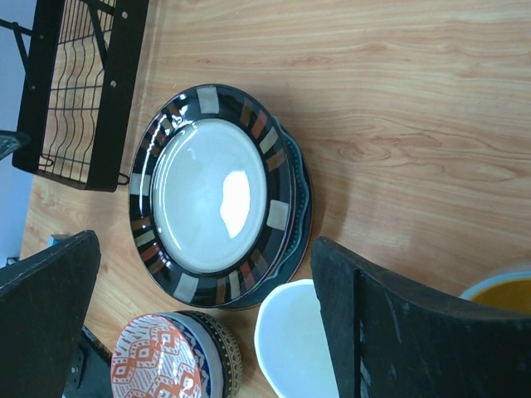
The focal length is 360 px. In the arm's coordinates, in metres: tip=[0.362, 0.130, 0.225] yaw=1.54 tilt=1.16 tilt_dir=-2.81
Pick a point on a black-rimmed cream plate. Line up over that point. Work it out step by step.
Black-rimmed cream plate: pixel (210, 186)
Where the gripper would land: (367, 243)
Gap right in the image: about -0.141 m
Gap up in the image: about 0.062 m
Image right, in the arm's axes = (cos(yaw), sin(yaw)) = (cos(1.54), sin(1.54)) = (0.031, 1.000)
Image up, in the arm's axes = (-sin(yaw), cos(yaw)) = (-1.000, 0.031)
Move = gap right * image right + gap up * image up = -0.141 * (0.031, 1.000) + 0.062 * (-1.000, 0.031) = (-0.066, -0.139) m
Target = tip + move = (0.362, 0.130) + (-0.066, -0.139) = (0.296, -0.009) m
Length of the move = sqrt((-0.066)^2 + (-0.139)^2) = 0.154 m
Already lined up (within 0.02 m)? 0.154 >= 0.02, so no
